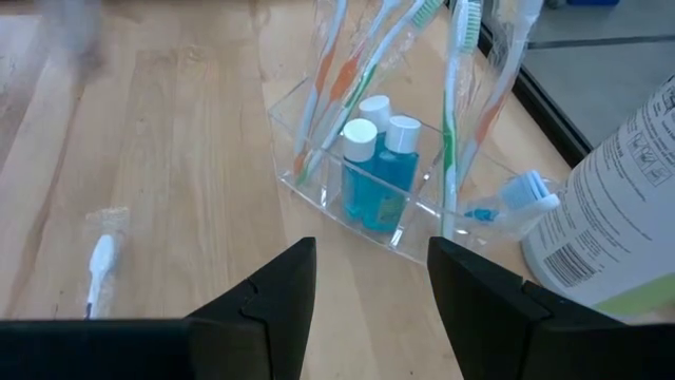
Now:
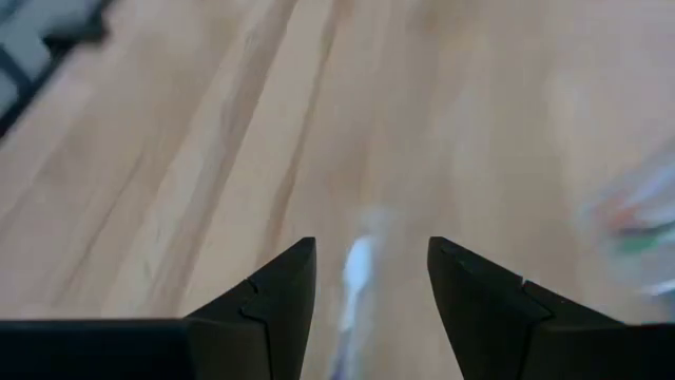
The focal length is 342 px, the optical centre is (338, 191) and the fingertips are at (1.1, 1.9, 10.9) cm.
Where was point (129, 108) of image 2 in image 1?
out of view
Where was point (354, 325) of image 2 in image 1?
[96, 299]
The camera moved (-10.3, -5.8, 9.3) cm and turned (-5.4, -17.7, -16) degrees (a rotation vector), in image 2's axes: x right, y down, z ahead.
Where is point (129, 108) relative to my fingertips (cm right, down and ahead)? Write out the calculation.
In image 1: out of view, so can't triangulate
Estimated depth ≈ 27.8 cm
Right of the camera ≈ -17.2 cm
Down from the camera ≈ -6.9 cm
Offset = (right, down, depth) - fingertips = (-17.2, -6.9, 27.8) - (1.1, 1.9, 10.9) = (-18.3, -8.8, 16.9) cm
Would the fingertips close on that exact spot? no
